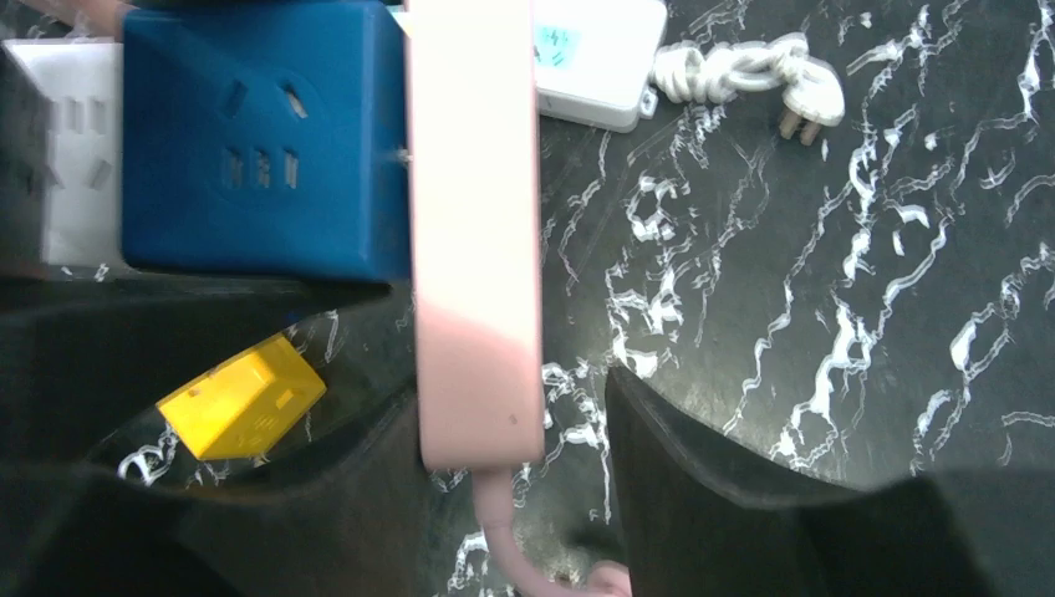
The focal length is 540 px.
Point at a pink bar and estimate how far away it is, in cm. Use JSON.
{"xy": [470, 55], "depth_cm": 11.6}
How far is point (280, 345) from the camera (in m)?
0.32
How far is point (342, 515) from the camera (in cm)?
6.7
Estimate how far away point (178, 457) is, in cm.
34.0
